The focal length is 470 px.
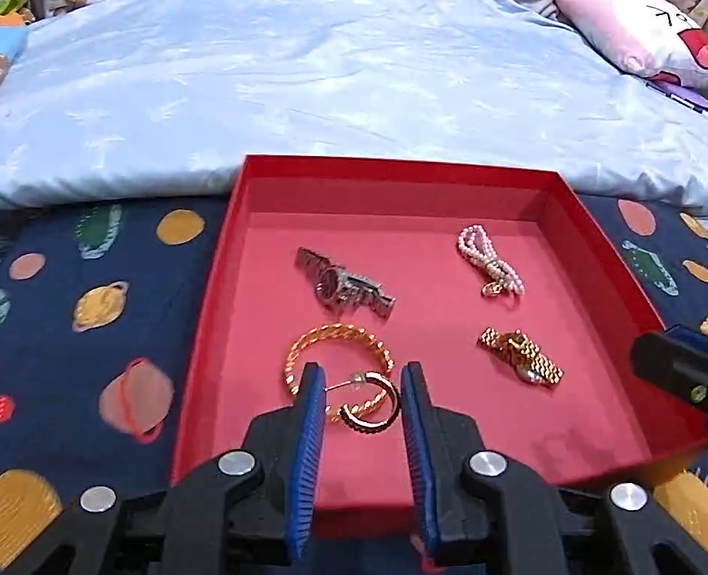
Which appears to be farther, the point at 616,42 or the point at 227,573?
the point at 616,42

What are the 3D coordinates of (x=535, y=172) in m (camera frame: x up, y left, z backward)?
(0.087, -0.141, -0.331)

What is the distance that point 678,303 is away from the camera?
0.306 metres

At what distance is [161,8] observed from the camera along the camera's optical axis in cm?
68.8

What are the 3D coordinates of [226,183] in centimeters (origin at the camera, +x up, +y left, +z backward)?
(7.6, 9.5, -33.0)

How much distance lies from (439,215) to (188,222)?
7.49 inches

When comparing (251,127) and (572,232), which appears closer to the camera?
(572,232)

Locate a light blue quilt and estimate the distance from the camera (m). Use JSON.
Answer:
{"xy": [285, 65], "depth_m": 0.484}

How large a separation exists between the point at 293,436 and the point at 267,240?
0.794ft

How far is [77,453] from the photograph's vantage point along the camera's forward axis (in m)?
0.191

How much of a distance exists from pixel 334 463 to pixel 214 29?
0.649 m

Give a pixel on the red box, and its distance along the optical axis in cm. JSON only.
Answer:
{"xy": [603, 246], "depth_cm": 27.4}

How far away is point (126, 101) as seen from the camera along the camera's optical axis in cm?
38.6

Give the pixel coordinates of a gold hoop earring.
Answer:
(363, 410)

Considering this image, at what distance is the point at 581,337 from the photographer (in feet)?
0.900

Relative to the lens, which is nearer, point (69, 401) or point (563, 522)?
point (563, 522)

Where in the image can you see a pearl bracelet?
[486,258]

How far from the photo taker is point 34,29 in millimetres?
560

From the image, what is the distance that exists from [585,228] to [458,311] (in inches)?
4.43

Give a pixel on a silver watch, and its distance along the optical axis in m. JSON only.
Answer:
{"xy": [343, 282], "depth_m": 0.271}

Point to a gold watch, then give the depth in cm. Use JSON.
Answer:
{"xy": [519, 358], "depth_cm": 24.9}

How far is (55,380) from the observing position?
21.9cm

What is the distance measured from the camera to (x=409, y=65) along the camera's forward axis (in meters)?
0.539
